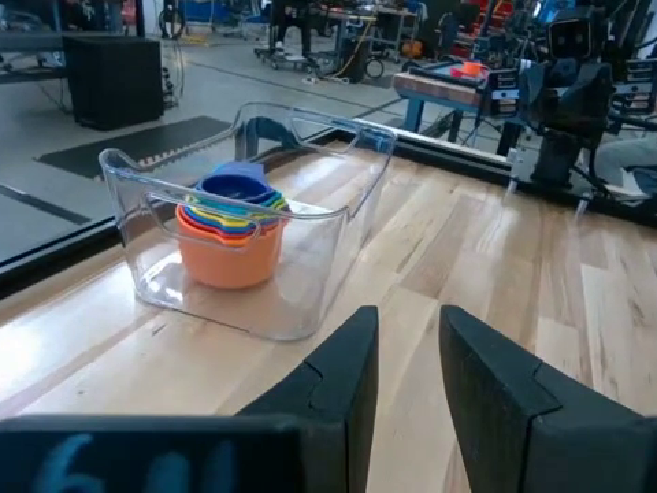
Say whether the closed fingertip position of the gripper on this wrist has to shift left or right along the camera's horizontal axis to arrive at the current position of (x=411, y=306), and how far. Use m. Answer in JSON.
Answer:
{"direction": "right", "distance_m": 0.051}

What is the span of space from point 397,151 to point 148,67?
108.53 inches

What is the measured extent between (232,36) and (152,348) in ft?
17.116

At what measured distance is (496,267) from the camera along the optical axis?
0.455m

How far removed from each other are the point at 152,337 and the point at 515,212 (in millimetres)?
484

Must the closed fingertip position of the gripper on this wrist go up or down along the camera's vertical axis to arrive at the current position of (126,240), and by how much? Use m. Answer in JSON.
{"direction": "up", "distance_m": 0.024}

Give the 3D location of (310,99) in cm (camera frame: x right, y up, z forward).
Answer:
(-14.3, 121.0, 368.8)

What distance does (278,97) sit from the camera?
12.206 ft

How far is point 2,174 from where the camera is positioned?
7.443 ft

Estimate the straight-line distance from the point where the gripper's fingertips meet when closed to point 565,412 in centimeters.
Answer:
5.3

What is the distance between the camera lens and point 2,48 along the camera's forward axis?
2.693m

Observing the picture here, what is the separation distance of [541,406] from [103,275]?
1.230ft

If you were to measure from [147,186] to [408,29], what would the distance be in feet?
13.970

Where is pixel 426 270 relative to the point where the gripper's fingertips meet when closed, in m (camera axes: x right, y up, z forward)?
(0.076, -0.004, 0.326)

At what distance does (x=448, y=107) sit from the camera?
4.636 feet

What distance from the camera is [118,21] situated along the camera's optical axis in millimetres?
3223

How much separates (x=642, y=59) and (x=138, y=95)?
308.8 centimetres

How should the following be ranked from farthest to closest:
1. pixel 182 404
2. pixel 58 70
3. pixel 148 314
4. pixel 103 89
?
1. pixel 58 70
2. pixel 103 89
3. pixel 148 314
4. pixel 182 404

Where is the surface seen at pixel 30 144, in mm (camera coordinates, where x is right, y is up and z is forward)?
(-1645, 567, 2632)

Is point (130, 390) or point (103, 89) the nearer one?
point (130, 390)

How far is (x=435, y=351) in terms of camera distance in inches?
13.01

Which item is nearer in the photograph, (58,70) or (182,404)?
(182,404)

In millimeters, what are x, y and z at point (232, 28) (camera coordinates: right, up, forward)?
(-1006, 2307, 4807)

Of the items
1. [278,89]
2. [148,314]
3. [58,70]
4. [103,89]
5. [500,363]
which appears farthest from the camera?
[278,89]

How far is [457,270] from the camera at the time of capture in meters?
0.441

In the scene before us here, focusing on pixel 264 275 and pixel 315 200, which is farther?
pixel 315 200

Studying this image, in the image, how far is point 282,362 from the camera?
0.307m
